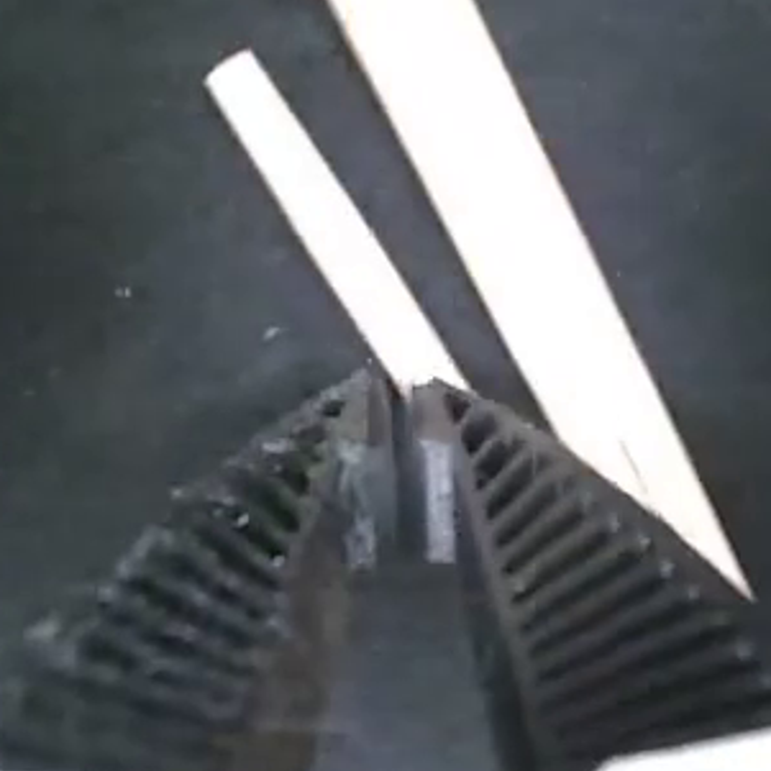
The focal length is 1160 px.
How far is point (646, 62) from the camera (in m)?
0.12
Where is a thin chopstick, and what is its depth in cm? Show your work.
Location: (318, 211)
Edges: (223, 61), (427, 377)
Size in pixels = sqrt((427 - 223)^2 + (377 - 61)^2) = 376 px
True size: about 4.4 cm
Distance = focal length * true size / size in pixels = 1160 * 4.4 / 376 = 13.6 cm
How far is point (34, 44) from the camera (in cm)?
12.2
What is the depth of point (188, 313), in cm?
13.6
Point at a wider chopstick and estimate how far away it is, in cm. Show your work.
Location: (421, 75)
Edges: (405, 150), (517, 94)
Size in pixels = sqrt((517 - 405)^2 + (150 - 94)^2) = 125 px
True size: about 1.4 cm
Distance = focal length * true size / size in pixels = 1160 * 1.4 / 125 = 13.0 cm
